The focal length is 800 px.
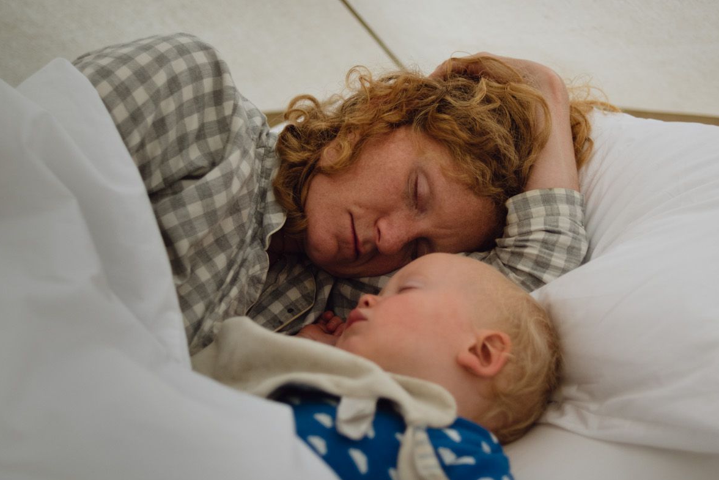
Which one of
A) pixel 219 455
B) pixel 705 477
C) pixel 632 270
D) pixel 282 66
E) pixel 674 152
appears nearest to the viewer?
pixel 219 455

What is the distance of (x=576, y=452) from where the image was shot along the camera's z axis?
82cm

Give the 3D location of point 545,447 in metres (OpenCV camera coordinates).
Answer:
(0.20, 0.22, 0.85)

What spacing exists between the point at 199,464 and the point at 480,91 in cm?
76

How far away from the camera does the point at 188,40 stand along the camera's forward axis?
1.05 m

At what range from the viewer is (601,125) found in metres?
1.34

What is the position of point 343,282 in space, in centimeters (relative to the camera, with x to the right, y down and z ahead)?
(-2, 6, 124)

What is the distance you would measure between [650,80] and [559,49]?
207mm

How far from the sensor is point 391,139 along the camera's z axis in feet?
3.70

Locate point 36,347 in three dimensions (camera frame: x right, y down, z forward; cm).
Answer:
(-25, 8, 66)

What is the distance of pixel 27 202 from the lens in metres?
0.76

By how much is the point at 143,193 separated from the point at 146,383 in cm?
29

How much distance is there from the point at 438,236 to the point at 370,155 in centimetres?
15

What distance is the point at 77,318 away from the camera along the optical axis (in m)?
0.69

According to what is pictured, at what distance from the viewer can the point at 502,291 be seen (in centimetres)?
90

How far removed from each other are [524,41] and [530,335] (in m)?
1.02

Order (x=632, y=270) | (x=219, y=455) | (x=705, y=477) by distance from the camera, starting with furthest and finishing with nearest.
(x=632, y=270)
(x=705, y=477)
(x=219, y=455)

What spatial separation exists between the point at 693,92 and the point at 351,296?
875 millimetres

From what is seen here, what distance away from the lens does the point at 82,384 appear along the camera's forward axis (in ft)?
2.10

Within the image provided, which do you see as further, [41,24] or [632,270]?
[41,24]

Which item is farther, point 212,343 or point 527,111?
point 527,111

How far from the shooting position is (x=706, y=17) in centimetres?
138

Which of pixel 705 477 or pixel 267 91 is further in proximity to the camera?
pixel 267 91
